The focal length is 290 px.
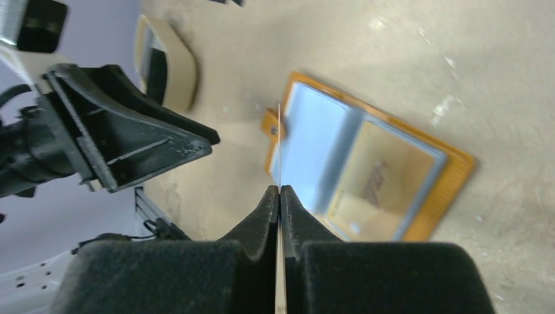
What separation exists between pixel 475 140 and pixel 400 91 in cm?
5.4

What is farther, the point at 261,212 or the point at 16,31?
the point at 16,31

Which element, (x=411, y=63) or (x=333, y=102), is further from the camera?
(x=333, y=102)

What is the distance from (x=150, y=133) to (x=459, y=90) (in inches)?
8.52

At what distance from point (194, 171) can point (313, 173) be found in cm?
27.6

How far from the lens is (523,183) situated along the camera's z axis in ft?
0.46

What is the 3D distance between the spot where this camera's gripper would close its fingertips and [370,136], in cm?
8.1

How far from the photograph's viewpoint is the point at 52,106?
20.4cm

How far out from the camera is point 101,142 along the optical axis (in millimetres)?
218

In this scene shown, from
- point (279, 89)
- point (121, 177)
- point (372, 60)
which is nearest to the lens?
point (372, 60)

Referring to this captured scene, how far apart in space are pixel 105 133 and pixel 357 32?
0.678ft

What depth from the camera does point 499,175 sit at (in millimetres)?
148

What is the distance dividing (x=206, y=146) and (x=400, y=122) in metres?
0.15

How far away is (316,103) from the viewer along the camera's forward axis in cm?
22.3

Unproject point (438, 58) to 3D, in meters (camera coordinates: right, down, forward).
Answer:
(0.092, -0.061, 0.166)

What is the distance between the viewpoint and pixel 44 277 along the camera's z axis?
39.0 cm

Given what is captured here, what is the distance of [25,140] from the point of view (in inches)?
8.84

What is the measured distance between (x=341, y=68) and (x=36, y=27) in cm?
23.2

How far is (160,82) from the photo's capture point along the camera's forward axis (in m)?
0.41

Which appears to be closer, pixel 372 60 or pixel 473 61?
pixel 473 61

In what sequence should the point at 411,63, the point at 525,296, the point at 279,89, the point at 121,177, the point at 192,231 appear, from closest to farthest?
1. the point at 525,296
2. the point at 411,63
3. the point at 121,177
4. the point at 279,89
5. the point at 192,231

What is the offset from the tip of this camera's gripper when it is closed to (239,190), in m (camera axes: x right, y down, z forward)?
(-0.051, 0.019, 0.201)

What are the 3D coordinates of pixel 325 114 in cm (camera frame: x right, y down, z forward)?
(3.2, -3.6, 21.7)

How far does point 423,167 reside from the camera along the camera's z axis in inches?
6.61

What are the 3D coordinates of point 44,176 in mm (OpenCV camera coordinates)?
(-204, 13, 240)

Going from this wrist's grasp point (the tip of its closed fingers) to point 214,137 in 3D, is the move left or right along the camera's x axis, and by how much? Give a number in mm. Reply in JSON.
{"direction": "left", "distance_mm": 62}

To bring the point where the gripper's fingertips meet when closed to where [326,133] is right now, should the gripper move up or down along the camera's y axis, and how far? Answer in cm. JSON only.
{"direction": "up", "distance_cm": 3.7}
